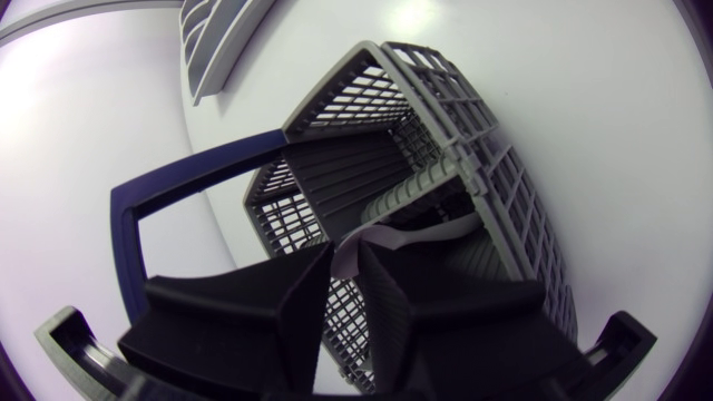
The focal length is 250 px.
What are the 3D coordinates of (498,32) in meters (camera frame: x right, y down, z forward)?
(0.111, -0.109, 0.136)

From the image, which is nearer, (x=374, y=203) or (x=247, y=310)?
(x=247, y=310)

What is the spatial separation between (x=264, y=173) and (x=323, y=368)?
20.04 inches

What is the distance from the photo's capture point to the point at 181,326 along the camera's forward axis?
0.129 ft

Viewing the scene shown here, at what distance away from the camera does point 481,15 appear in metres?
0.139

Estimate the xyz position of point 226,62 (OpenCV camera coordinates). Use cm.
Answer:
(-19.1, -19.1, 34.1)

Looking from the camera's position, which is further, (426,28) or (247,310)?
(426,28)

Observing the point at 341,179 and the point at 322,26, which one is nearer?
the point at 341,179

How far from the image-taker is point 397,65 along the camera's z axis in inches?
3.34

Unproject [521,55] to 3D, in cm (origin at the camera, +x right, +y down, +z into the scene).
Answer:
(12.5, -9.0, 13.0)

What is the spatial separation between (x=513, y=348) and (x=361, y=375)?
17.4cm

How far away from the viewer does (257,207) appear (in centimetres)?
17.9

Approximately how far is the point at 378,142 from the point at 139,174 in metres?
0.660

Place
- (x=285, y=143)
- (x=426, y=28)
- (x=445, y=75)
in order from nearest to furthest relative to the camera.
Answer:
(x=445, y=75), (x=285, y=143), (x=426, y=28)

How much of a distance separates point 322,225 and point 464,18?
0.593ft

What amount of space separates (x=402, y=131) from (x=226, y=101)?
35.7 centimetres

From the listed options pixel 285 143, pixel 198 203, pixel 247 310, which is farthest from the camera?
pixel 198 203

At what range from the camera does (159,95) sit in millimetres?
610

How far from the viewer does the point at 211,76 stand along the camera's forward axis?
34.4cm

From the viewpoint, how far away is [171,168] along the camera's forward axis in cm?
9.7

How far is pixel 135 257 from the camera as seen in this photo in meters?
0.073

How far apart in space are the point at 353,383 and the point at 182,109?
81.8 centimetres

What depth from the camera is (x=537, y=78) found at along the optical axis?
0.128m
